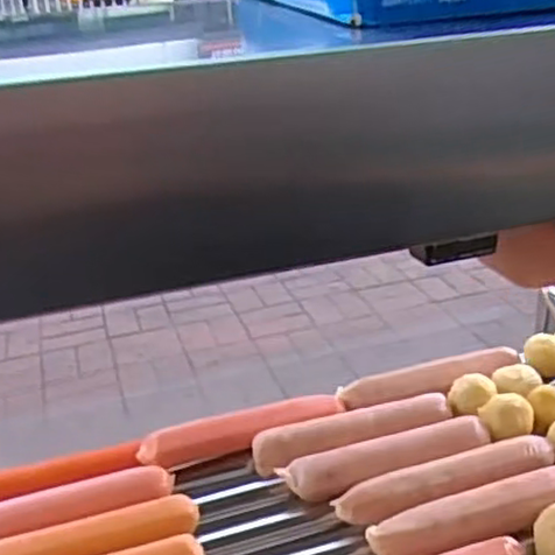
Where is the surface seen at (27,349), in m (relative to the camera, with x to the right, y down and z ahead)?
(-0.770, 0.224, 2.513)

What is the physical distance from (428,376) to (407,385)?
1.8 cm

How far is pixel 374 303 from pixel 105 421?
99.4 centimetres

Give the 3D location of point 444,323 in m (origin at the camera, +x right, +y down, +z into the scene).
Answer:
(0.497, 0.137, 2.351)

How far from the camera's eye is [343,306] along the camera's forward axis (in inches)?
102.47

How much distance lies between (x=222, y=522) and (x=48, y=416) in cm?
172.4

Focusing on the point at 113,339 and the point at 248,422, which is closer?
the point at 248,422

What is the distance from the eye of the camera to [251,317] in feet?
8.418

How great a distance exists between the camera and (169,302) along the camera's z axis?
9.077 ft

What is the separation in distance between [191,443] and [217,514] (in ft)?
0.168

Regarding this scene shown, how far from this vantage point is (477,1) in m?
0.254

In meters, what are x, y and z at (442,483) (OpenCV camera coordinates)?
(0.094, 0.117, 0.445)

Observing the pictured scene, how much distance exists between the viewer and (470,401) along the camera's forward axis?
1.724 feet

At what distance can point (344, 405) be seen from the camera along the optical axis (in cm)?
54.9

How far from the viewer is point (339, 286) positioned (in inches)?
107.51

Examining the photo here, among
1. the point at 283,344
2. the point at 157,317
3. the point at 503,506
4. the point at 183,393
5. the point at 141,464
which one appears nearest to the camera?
the point at 503,506

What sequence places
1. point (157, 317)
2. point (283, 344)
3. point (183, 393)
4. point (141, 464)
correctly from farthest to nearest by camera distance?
point (157, 317) > point (283, 344) > point (183, 393) > point (141, 464)

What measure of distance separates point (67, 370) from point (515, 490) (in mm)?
2060

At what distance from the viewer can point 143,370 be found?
229.2 cm

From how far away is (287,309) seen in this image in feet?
8.586

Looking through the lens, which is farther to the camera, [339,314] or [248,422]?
[339,314]

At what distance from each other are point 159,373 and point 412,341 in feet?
2.352

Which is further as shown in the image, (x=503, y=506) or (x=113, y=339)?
(x=113, y=339)
